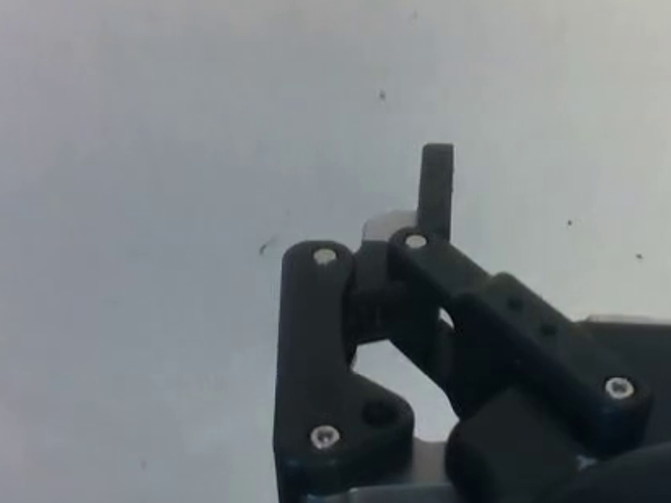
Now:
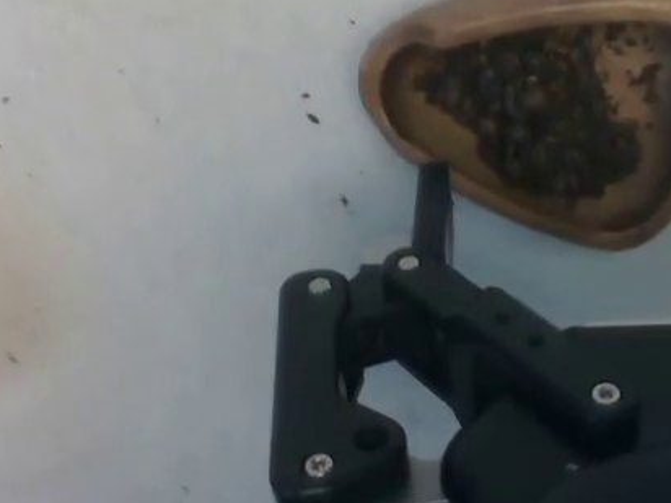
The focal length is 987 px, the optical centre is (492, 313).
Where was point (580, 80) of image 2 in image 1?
out of view
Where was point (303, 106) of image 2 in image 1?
out of view
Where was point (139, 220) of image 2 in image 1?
out of view
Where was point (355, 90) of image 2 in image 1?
out of view
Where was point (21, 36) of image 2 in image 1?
out of view
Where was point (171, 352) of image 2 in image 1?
out of view
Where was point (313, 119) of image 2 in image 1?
out of view
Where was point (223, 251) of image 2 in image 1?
out of view
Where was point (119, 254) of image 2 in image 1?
out of view
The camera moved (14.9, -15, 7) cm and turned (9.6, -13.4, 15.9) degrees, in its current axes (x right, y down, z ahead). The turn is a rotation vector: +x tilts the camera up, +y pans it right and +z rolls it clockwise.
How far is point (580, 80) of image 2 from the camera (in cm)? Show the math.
In image 1: out of view, so can't triangulate
Depth: about 27.2 cm
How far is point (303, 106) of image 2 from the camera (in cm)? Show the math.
In image 1: out of view, so can't triangulate
Depth: about 28.2 cm
